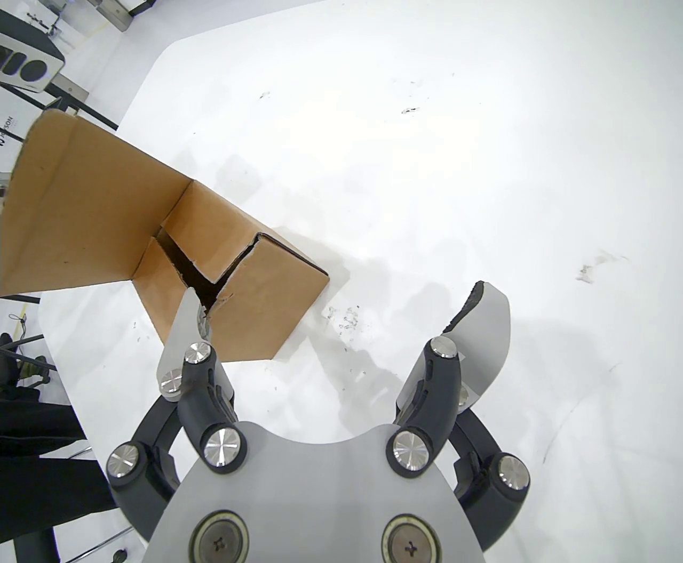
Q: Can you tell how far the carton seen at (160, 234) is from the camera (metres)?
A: 0.193 m
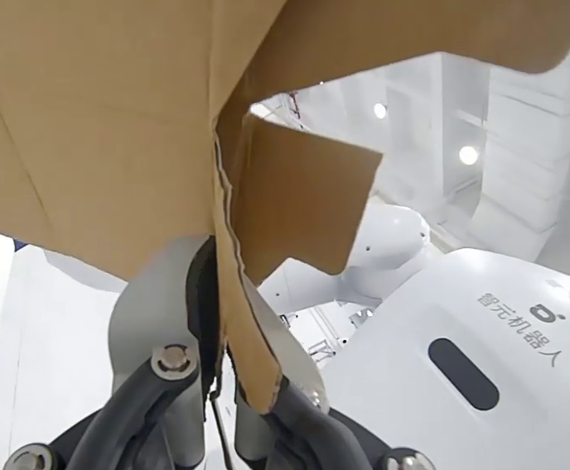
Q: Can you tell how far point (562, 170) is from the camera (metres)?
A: 5.273 m
